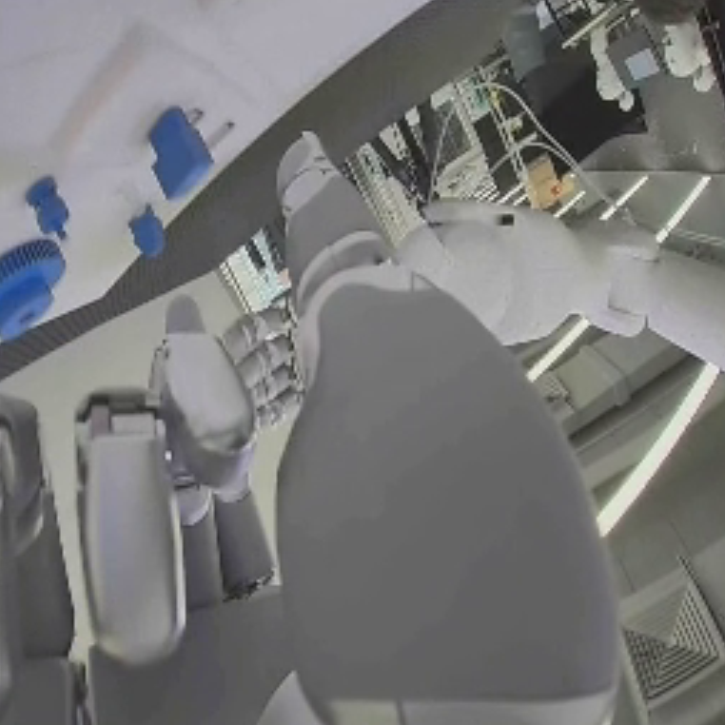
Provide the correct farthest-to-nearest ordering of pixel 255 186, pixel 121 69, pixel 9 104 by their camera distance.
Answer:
pixel 255 186
pixel 121 69
pixel 9 104

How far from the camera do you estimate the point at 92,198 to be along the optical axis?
158mm

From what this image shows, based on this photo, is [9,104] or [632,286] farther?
[632,286]

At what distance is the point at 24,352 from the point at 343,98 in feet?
1.182

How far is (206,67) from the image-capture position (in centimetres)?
13.4

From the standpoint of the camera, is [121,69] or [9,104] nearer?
[9,104]

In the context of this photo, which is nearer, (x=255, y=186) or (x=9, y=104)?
(x=9, y=104)

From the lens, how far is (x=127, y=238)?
0.245m

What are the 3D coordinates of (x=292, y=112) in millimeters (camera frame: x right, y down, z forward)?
(-49, -155, 271)

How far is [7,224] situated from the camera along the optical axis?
11.2cm

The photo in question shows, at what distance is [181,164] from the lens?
0.138 m

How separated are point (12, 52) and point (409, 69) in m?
0.395

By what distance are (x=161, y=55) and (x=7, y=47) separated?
2.33 inches

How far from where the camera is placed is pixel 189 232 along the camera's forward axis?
0.369m

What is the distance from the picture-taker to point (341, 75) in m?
0.273

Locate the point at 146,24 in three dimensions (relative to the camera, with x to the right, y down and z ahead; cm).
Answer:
(-6.4, -8.8, 9.1)

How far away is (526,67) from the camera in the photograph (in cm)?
187.6

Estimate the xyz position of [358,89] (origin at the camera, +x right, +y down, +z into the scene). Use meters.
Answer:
(0.003, -0.206, 0.333)

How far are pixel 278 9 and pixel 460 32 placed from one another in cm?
32.4

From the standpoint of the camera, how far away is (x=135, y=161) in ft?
0.504

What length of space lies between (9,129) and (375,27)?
20.1 centimetres

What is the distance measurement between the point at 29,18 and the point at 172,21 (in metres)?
0.051

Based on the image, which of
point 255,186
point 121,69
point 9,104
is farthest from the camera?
point 255,186
